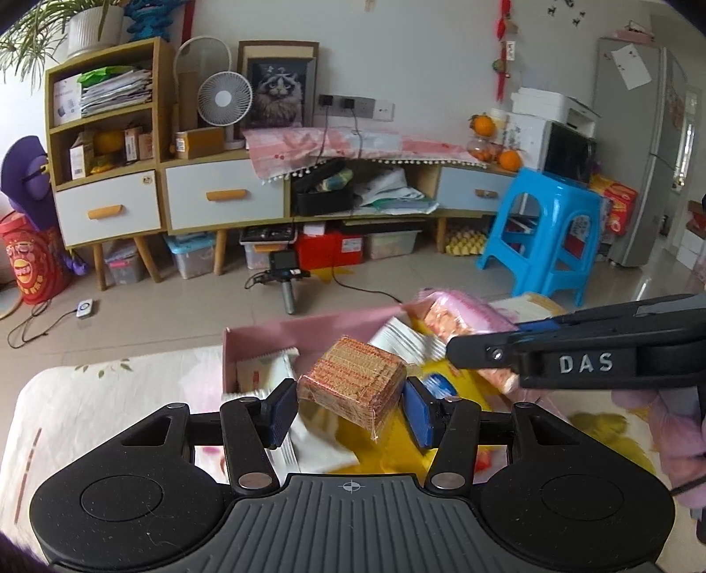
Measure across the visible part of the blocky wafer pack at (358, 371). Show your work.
True size ≈ 3.7 cm
Opposite edges: (335, 414), (373, 346)
Apparent size = √((373 - 335)² + (414 - 346)²) = 78 px
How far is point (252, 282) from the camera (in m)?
1.02
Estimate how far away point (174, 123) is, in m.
0.81
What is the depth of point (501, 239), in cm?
115.3
